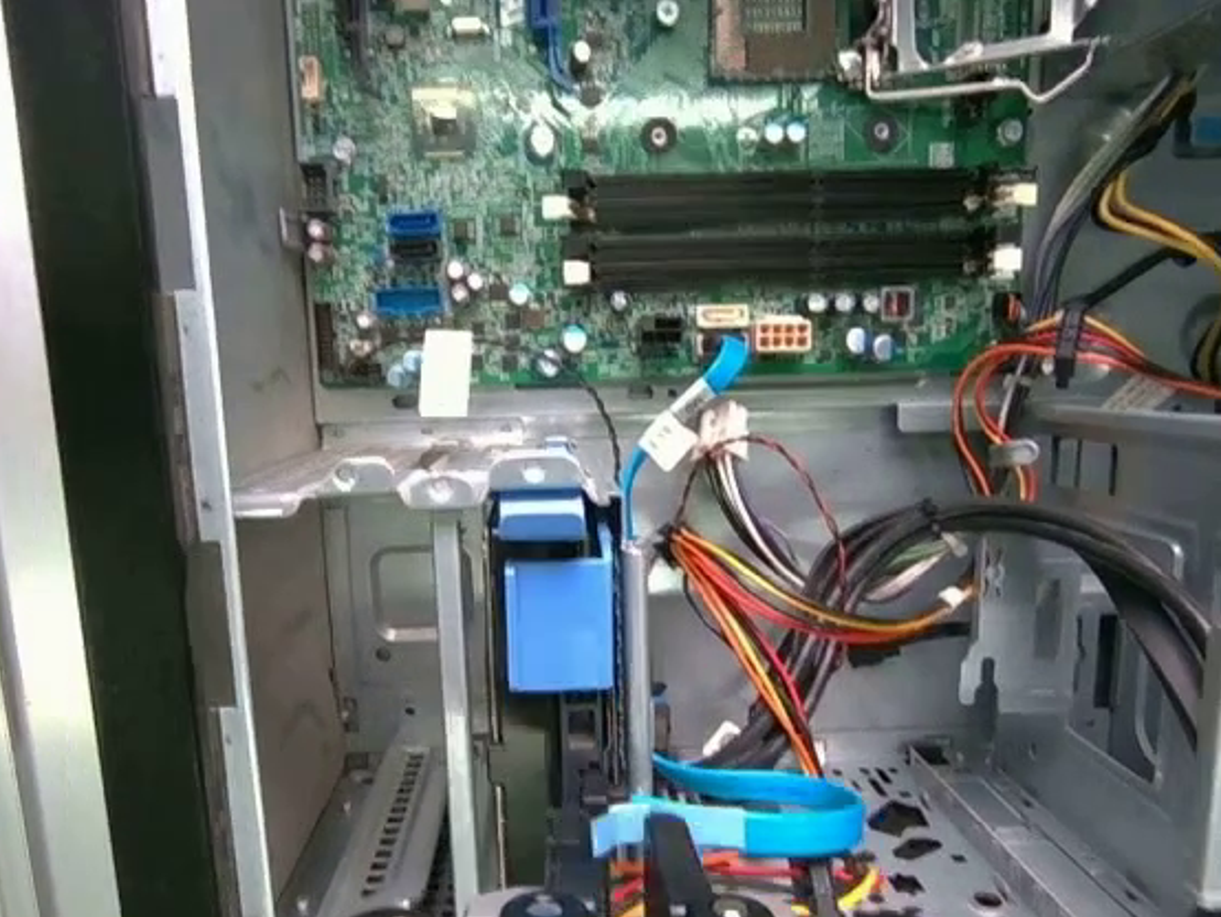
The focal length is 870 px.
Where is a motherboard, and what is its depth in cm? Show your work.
Pixel: (593, 173)
Endpoints: (304, 183), (1020, 169)
Apparent size = √((1020 - 304)² + (183 - 169)²) = 716 px
True size ≈ 23.4 cm
Depth = focal length × true size / apparent size = 870 × 23.4 / 716 = 28.4 cm
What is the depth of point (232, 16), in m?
0.241
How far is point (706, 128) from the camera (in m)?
0.289
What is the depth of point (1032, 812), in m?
0.297
